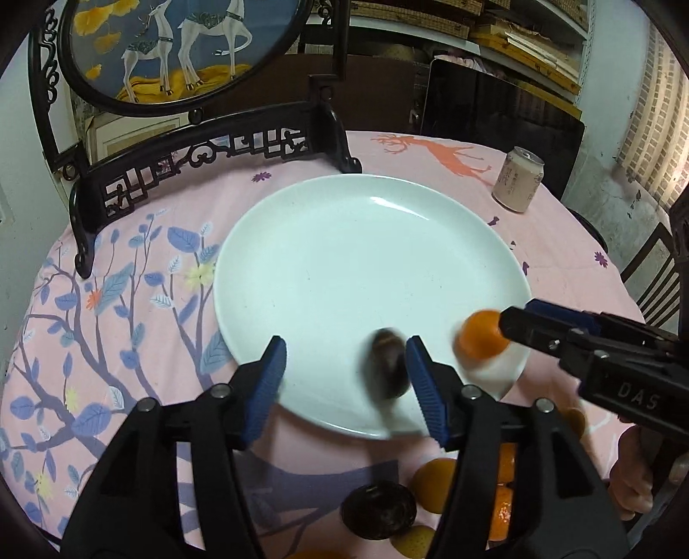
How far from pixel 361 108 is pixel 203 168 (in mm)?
792

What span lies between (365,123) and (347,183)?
2.741 ft

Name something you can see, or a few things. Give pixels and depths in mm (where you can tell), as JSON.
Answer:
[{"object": "pale drink can", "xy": [519, 181], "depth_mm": 304}, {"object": "white plate", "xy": [366, 241], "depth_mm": 251}, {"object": "dark fruit", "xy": [379, 510]}, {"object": "dark screen", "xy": [495, 103], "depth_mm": 828}, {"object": "orange", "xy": [480, 340], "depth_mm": 160}, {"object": "black carved stand", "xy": [208, 127], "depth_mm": 254}]

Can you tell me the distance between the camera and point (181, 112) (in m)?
0.219

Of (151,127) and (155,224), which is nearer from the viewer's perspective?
(155,224)

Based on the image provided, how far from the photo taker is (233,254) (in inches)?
7.60

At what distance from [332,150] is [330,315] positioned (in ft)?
0.828

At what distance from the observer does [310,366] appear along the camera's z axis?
6.47 inches

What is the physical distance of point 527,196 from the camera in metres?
0.314

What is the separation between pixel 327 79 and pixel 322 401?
36.4cm

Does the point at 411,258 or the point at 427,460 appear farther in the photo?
the point at 411,258

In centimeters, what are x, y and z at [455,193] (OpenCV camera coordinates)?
(16.0, -11.3, 34.4)

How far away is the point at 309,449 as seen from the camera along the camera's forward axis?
0.437 ft

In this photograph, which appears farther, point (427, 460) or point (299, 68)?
point (299, 68)

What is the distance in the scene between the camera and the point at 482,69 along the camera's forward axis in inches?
31.18

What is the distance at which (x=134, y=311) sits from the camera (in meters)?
0.179

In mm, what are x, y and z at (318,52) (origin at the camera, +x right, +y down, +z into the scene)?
(-99, -854, 759)

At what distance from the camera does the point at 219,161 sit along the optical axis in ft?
1.132
